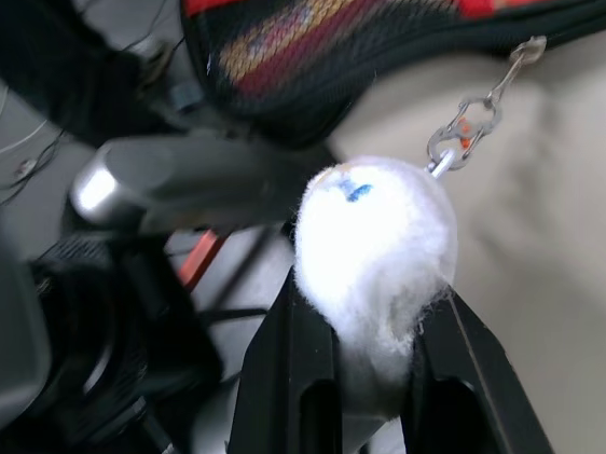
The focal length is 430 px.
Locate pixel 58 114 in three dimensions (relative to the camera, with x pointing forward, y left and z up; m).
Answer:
(0.872, 0.498, 0.229)

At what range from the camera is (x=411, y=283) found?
6.7 cm

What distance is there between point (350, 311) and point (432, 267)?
0.049 feet

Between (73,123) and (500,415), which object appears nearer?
(500,415)

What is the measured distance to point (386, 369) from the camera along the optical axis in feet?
0.22

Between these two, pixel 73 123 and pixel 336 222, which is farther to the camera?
pixel 73 123

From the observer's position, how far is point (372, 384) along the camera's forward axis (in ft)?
0.22

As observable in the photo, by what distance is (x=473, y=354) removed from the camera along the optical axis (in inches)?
2.49

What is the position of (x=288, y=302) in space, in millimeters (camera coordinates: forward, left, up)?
(72, 3, -12)

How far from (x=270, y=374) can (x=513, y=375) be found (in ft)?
0.12

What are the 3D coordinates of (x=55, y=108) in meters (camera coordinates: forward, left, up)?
(0.864, 0.501, 0.240)

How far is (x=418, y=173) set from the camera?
0.244ft

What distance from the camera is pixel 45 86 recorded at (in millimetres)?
841

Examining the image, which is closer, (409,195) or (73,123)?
(409,195)

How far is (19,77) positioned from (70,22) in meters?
0.14

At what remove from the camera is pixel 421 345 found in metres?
0.07

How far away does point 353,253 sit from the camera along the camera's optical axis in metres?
0.07

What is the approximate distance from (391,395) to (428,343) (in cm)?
1.2

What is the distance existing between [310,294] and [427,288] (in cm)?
1.9

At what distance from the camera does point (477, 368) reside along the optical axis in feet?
0.20
